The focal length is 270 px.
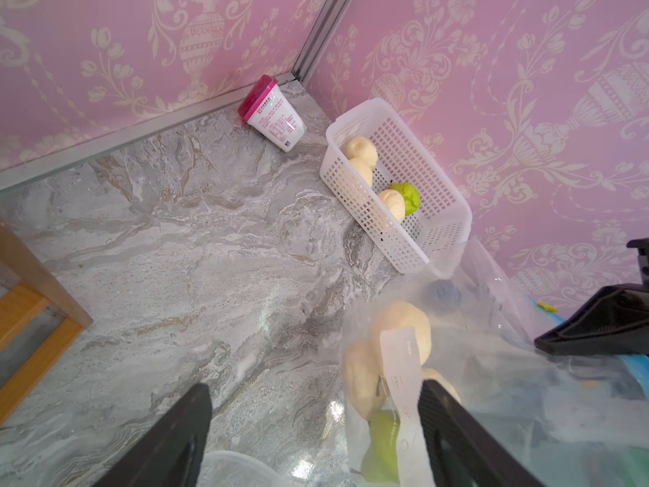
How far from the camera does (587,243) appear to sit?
0.59 meters

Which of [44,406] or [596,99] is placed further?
[596,99]

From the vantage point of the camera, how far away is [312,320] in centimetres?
46.1

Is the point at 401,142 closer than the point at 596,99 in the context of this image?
No

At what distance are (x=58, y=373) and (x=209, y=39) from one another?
458 millimetres

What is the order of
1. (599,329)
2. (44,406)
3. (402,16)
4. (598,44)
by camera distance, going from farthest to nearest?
(402,16)
(598,44)
(44,406)
(599,329)

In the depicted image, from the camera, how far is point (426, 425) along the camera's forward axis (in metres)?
0.09

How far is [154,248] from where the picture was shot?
0.37 metres

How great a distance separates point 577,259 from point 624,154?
0.22 m

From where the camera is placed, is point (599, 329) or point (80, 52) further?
point (80, 52)

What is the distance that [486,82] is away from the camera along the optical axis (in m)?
0.53

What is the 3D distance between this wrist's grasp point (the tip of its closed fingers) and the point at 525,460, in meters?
0.20

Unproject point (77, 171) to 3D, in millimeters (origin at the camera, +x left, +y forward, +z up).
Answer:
(334, 357, 91)

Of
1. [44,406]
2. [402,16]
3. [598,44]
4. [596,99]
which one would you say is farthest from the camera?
[402,16]

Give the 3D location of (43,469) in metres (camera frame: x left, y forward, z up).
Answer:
(0.271, 0.258, -0.203)

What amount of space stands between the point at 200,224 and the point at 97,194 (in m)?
0.13

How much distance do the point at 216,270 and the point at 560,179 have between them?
0.66 meters

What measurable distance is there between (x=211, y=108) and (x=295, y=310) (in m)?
0.38

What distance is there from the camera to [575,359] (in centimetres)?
16.6

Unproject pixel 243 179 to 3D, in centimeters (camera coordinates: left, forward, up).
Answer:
(14.6, 48.7, 10.9)

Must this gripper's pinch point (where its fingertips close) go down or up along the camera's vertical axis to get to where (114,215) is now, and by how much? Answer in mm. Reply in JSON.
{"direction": "up", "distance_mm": 85}

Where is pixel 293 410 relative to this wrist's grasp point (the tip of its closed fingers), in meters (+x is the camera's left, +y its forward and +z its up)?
(0.043, 0.300, -0.176)

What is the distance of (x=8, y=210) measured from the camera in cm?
30.7

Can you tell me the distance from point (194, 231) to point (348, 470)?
1.318 ft

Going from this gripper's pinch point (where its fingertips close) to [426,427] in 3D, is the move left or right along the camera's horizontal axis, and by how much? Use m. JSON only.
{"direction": "right", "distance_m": 0.037}

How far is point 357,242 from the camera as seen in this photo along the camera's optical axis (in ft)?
1.90

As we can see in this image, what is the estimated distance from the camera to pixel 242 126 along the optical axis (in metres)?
0.53
